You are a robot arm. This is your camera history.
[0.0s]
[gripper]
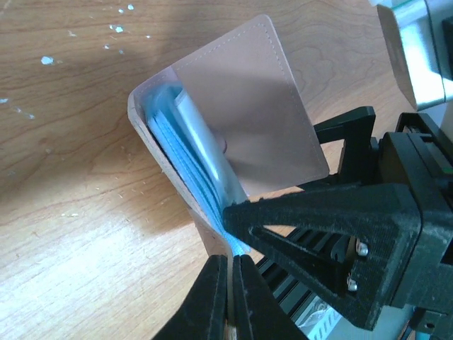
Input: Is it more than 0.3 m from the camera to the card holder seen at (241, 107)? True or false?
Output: False
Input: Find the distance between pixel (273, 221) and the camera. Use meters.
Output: 0.123 m
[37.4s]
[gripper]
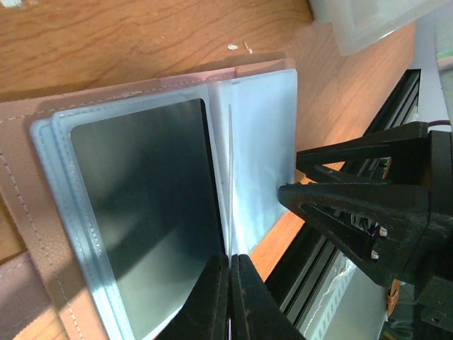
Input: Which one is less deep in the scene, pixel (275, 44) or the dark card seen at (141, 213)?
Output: The dark card seen at (141, 213)
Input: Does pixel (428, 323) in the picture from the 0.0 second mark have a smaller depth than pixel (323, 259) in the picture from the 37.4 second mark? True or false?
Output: True
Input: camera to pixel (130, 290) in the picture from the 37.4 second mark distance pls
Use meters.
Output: 0.110 m
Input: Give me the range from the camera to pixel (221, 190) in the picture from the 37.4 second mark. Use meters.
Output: 0.139 m
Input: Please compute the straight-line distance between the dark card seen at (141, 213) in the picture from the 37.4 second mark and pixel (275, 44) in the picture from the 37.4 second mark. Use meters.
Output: 0.125 m
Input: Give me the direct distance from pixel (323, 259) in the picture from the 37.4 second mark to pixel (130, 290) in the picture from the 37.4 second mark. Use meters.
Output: 0.219 m
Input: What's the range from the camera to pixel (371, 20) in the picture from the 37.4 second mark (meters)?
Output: 0.162 m
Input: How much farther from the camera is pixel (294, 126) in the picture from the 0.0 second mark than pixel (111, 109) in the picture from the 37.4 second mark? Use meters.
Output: 0.067 m
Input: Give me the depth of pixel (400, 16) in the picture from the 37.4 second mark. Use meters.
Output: 0.162 m
